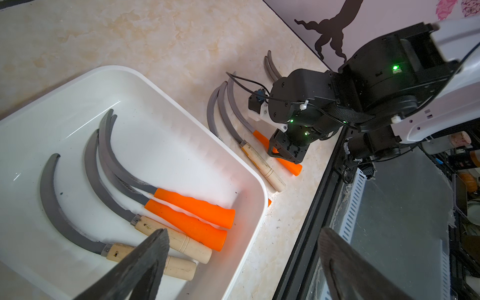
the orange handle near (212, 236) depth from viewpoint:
28.2 cm
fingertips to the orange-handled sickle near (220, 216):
21.9 cm
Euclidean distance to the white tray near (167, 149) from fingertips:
27.1 cm
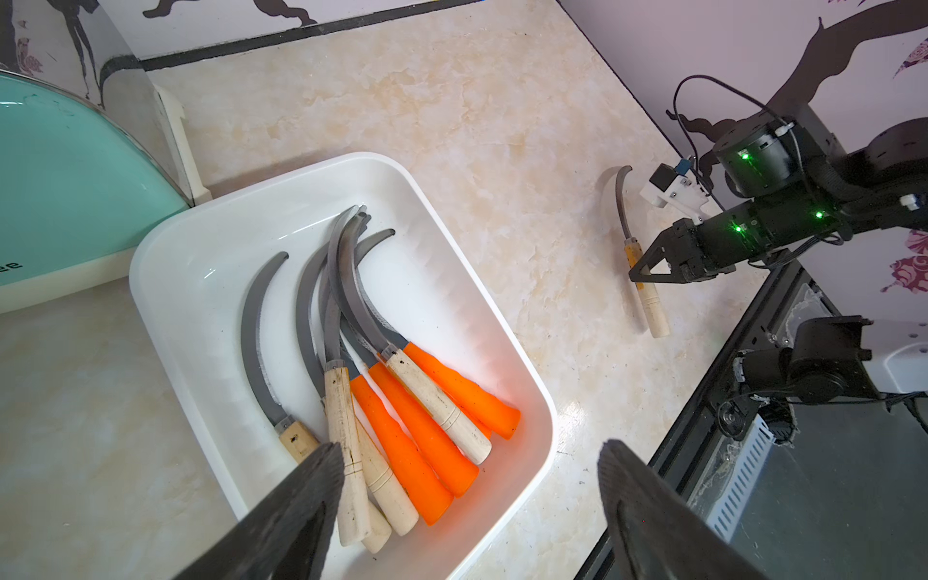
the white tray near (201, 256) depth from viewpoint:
29.7 cm
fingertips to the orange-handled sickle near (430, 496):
24.8 cm
